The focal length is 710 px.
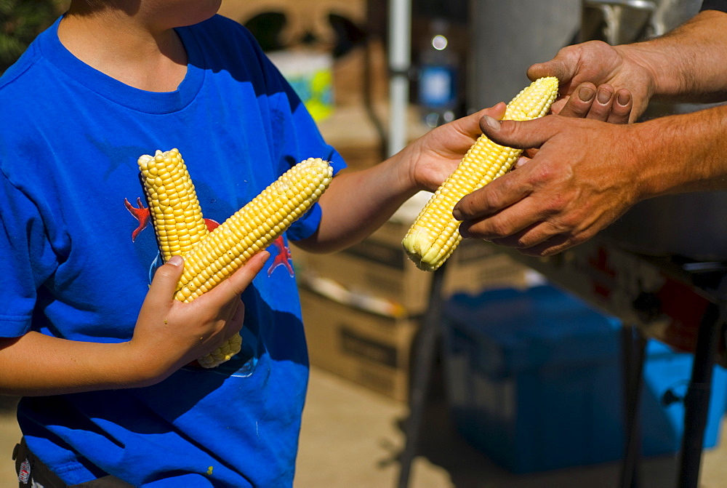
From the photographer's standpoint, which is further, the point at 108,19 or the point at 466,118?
the point at 466,118

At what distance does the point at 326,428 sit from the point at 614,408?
55.9 inches

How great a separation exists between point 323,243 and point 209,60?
0.48 meters

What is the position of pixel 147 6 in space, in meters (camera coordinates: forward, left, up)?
(1.14, 0.35, 0.38)

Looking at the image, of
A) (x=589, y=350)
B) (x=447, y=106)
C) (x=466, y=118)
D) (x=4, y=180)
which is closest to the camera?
(x=4, y=180)

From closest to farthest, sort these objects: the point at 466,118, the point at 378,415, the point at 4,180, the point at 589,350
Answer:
the point at 4,180, the point at 466,118, the point at 589,350, the point at 378,415

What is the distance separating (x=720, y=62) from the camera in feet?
5.67

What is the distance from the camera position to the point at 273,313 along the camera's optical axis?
1440 mm

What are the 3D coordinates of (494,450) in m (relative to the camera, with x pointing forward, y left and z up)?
(3.34, -0.62, -0.97)

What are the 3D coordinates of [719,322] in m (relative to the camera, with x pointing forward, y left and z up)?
(1.52, -0.76, -0.17)

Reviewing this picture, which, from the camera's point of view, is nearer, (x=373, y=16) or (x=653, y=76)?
(x=653, y=76)

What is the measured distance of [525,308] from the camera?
3.41 m

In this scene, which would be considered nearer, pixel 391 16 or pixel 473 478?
pixel 473 478

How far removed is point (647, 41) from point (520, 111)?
1.67 ft

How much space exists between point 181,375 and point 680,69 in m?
1.34

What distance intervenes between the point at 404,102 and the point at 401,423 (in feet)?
6.35

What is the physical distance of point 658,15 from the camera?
190 centimetres

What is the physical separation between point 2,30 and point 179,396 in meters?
2.37

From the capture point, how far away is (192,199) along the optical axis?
117cm

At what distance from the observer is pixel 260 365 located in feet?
4.49

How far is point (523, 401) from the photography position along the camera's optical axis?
3.15 metres

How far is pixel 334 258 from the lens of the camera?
4141 millimetres

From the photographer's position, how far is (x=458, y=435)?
365 centimetres
